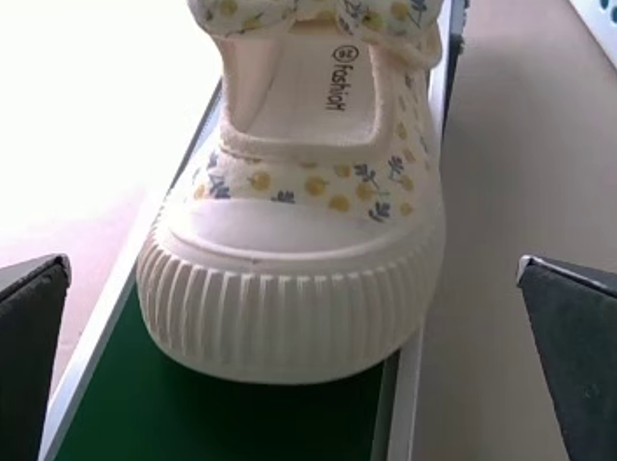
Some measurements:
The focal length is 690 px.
Query: If I'm looking through this camera, how far away is the cream shoe located at column 301, row 227? No need to be exact.
Result: 15 cm
Query: If I'm looking through this camera, how far away is pixel column 34, row 395? No need to be exact.
Result: 8 cm
Query: If I'm looking through this camera, how far away is pixel column 369, row 357? No need to be exact.
Result: 14 cm
Query: If I'm looking through this camera, how far away is pixel column 338, row 158? No need to be exact.
Result: 15 cm
Query: If I'm looking through this camera, how far away is pixel column 338, row 81? No need to be exact.
Result: 17 cm
Query: If I'm looking through this camera, how far away is pixel column 20, row 84? No need to be exact.
Result: 39 cm
